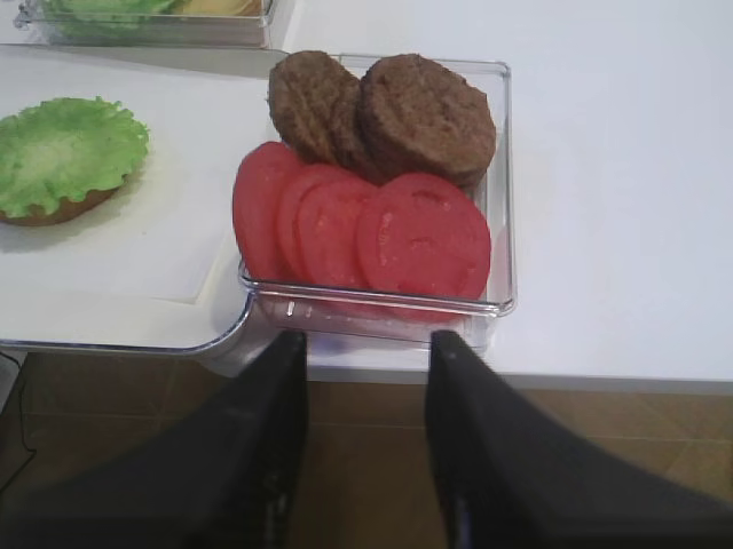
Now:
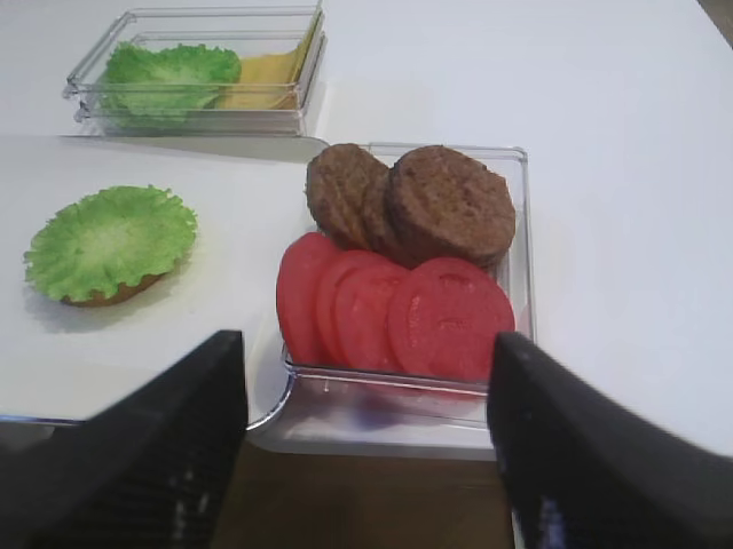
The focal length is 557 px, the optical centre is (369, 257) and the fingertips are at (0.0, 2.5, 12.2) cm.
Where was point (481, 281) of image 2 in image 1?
[457, 201]
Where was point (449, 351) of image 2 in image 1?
[421, 271]
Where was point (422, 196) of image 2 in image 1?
[395, 106]
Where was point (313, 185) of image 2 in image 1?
[276, 93]
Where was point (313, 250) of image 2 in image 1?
[275, 162]
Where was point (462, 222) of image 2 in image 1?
[438, 136]
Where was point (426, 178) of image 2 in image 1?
[401, 89]
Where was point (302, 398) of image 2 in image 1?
[264, 322]
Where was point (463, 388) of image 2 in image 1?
[436, 305]
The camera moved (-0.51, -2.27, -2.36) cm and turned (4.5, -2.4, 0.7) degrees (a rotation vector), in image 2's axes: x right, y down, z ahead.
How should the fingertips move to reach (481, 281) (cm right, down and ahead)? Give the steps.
Same point in image 1: (457, 201)
Lens distortion: small
Corrected for the turn = (457, 201) rotated by (-4.5, 2.4, -0.7) degrees = (480, 243)
Disparity in y = 243 − 281 = -38 px
Pixels from centre = 243 − 257 = -14 px
Depth = (focal length × move down − pixels from centre × move ahead) ÷ disparity = (557 × (-2.27) − (-14) × (-2.36)) ÷ (-38) = (-1264.39 − 33.04) ÷ (-38) = -1297.43 ÷ (-38) = 34.1 cm
Right of the camera = (x − centre x) × depth ÷ focal length = (481 − 369) × 34.1 ÷ 557 = 6.9 cm
Down from the camera = (y − centre y) × depth ÷ focal length = (281 − 257) × 34.1 ÷ 557 = 1.5 cm
From the fingertips = (right, down, depth) − fingertips = (6.9, 1.5, 34.1) − (0.0, 2.5, 12.2) = (6.9, -1.0, 21.9) cm
Between the fingers? no
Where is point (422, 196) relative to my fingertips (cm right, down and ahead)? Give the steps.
Same point in image 1: (395, 106)
Lens distortion: small
Corrected for the turn = (395, 106) rotated by (-4.5, 2.4, -0.7) degrees = (416, 151)
Disparity in y = 151 − 196 = -45 px
Pixels from centre = 151 − 257 = -106 px
Depth = (focal length × move down − pixels from centre × move ahead) ÷ disparity = (557 × (-2.27) − (-106) × (-2.36)) ÷ (-45) = (-1264.39 − 250.16) ÷ (-45) = -1514.55 ÷ (-45) = 33.7 cm
Right of the camera = (x − centre x) × depth ÷ focal length = (422 − 369) × 33.7 ÷ 557 = 3.2 cm
Down from the camera = (y − centre y) × depth ÷ focal length = (196 − 257) × 33.7 ÷ 557 = -3.7 cm
From the fingertips = (right, down, depth) − fingertips = (3.2, -3.7, 33.7) − (0.0, 2.5, 12.2) = (3.2, -6.2, 21.5) cm
Between the fingers? no
